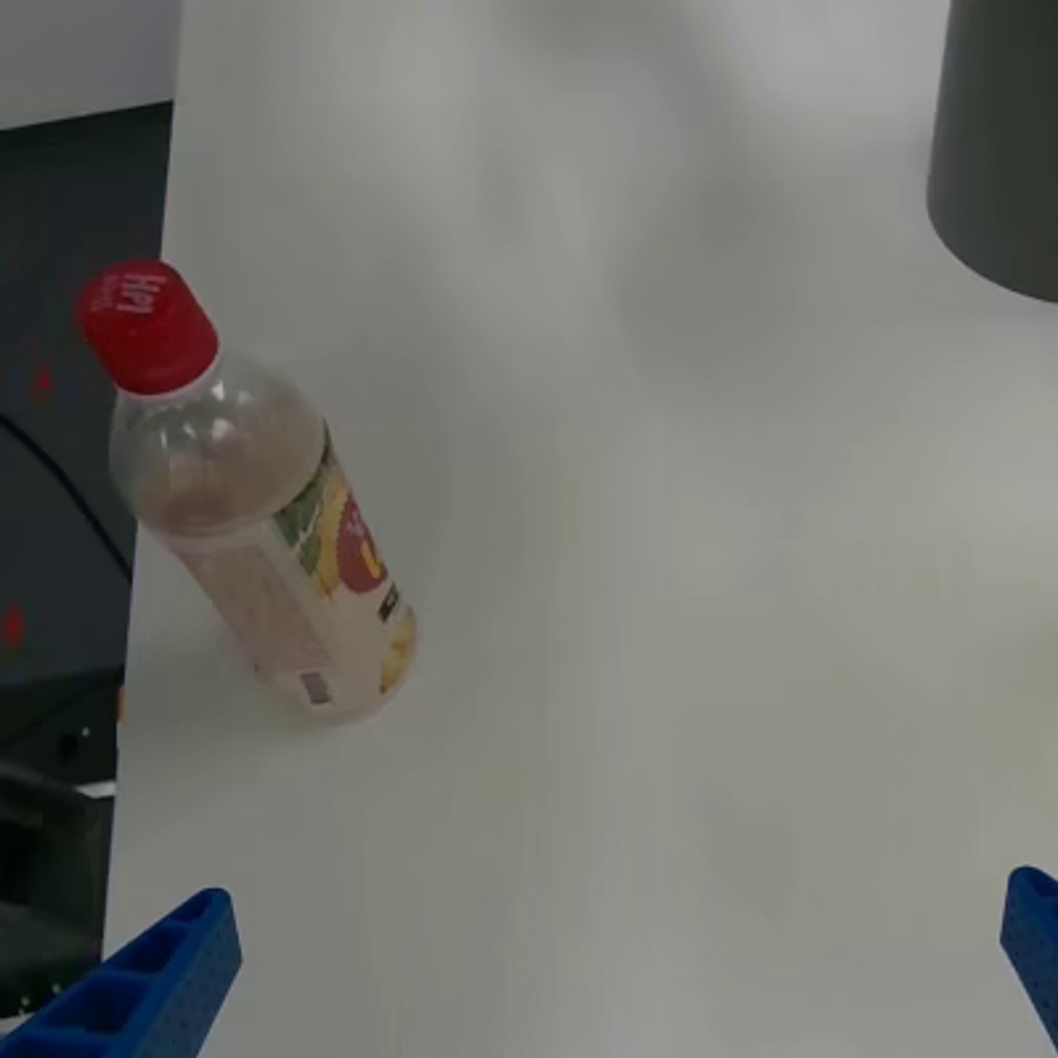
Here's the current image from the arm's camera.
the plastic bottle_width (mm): 66
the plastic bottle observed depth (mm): 333
